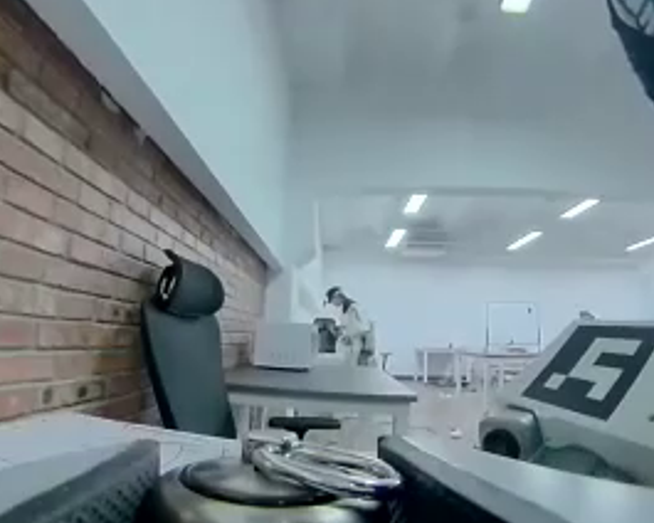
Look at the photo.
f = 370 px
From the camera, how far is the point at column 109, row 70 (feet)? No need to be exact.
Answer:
2
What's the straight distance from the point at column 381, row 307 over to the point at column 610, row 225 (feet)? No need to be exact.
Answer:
11
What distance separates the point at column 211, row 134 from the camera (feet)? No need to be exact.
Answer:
4
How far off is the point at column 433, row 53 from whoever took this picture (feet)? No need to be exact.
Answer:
9
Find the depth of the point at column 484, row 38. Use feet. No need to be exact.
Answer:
9
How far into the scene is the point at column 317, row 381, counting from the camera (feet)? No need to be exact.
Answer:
5
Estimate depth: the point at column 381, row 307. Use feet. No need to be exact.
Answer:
16
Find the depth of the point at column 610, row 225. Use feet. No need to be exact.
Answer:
14
